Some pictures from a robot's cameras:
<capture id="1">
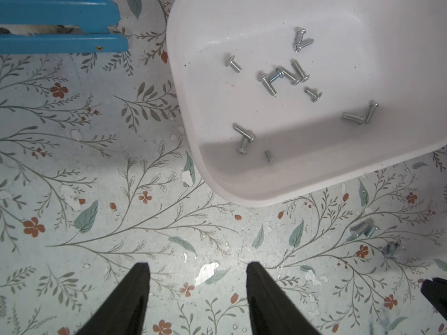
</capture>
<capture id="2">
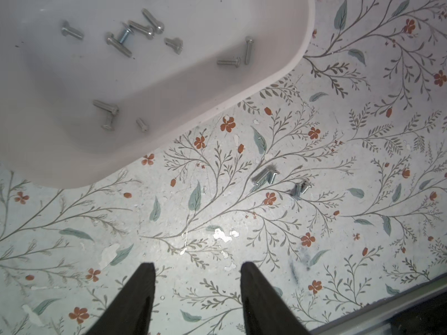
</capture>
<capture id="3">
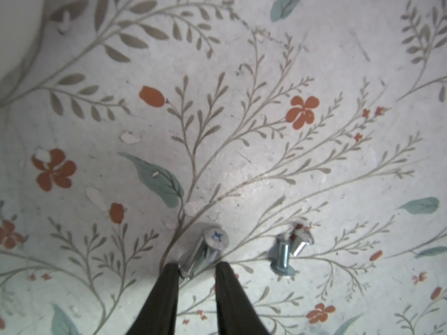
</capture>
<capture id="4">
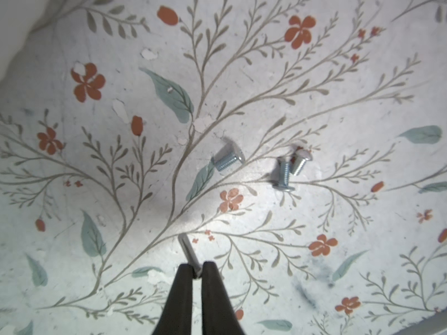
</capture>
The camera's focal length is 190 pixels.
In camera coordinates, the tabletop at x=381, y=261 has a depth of 14.8 centimeters.
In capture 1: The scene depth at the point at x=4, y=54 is 14.6 centimeters.
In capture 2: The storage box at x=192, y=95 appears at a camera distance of 19.3 centimeters.
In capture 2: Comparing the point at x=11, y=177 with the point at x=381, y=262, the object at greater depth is the point at x=381, y=262.
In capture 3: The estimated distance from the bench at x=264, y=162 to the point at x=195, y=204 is 3.6 centimeters.
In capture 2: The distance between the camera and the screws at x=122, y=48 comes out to 16.8 centimeters.
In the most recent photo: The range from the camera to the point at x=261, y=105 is 10.1 centimeters.
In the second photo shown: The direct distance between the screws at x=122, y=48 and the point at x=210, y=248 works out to 21.7 centimeters.
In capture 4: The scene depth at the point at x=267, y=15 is 8.8 centimeters.
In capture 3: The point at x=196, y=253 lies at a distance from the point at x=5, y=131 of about 9.0 centimeters.
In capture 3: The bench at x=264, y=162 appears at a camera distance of 8.8 centimeters.
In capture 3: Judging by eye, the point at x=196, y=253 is 9.3 centimeters from the camera.
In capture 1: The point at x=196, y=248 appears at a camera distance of 20.0 centimeters.
